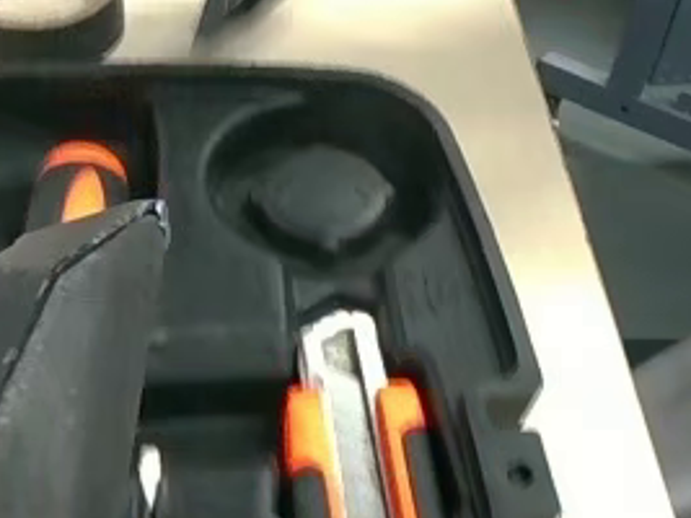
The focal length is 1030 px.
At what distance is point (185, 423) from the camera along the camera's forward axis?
0.225 m

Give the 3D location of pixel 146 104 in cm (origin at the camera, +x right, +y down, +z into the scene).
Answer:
(-5.1, -4.0, 26.7)

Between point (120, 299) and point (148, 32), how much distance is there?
234 millimetres

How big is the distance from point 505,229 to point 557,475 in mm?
72

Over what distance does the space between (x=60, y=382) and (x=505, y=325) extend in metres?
0.155

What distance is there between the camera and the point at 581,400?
0.238 metres

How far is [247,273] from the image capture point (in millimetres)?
234

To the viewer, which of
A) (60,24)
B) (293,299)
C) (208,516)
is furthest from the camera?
(60,24)

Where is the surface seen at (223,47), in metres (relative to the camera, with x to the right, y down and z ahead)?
(-0.036, -0.064, 0.309)

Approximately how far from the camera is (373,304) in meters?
0.238

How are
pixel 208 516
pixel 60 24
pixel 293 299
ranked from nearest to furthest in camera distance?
pixel 208 516
pixel 293 299
pixel 60 24

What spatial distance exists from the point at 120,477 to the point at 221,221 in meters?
0.157

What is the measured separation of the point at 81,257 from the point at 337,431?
0.444ft

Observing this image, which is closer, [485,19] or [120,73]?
[120,73]

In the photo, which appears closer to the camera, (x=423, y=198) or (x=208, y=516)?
(x=208, y=516)

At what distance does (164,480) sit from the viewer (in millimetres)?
202

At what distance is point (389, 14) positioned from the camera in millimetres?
327

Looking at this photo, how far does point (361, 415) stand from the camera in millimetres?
219

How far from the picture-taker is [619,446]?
0.231 meters

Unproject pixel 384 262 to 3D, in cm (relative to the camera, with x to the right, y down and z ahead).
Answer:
(0.9, 0.1, 24.4)

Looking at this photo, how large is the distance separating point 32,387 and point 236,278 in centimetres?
16.2

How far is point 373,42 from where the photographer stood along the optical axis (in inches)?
12.45

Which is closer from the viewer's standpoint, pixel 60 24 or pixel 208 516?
pixel 208 516
